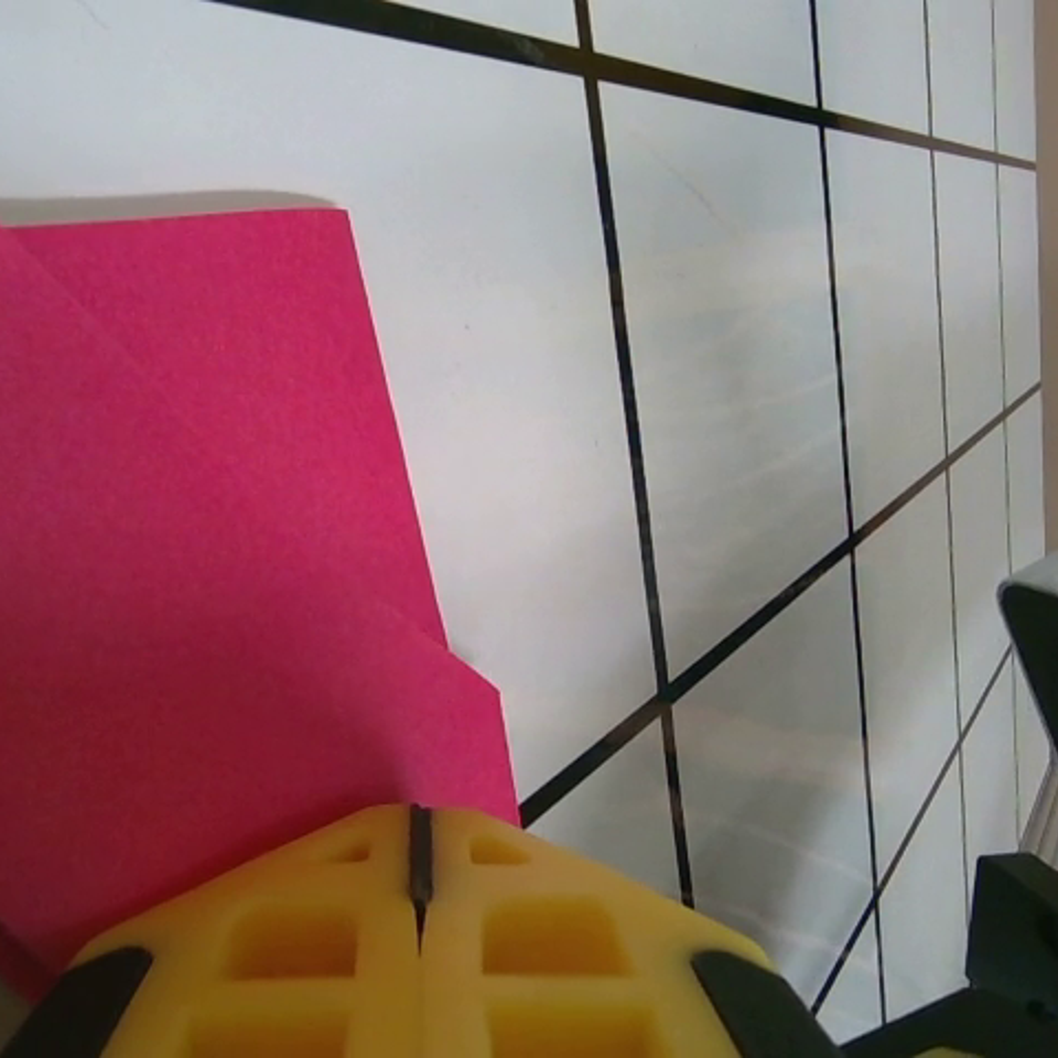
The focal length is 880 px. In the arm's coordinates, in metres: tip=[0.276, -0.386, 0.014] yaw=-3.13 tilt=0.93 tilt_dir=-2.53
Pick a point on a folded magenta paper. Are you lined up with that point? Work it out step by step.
Folded magenta paper: at (40, 574)
Going straight down, the gripper lands at: (379, 838)
Gap right in the image ≈ -0.040 m
Gap up in the image ≈ 0.031 m
Image right, in the arm's axes = (cos(yaw), sin(yaw)) = (cos(-3.13), sin(-3.13)) = (-1.000, -0.012)
Image up, in the arm's axes = (-sin(yaw), cos(yaw)) = (0.012, -1.000)
Move = gap right × image right + gap up × image up = -0.040 × (-1.000, -0.012) + 0.031 × (0.012, -1.000) = (0.040, -0.031) m
Target = tip + move = (0.276, -0.386) + (0.040, -0.031) = (0.316, -0.417) m
Length of the move = √(0.040² + (-0.031)²) = 0.051 m
Lined up (within 0.02 m)? 0.051 ≥ 0.02, so no
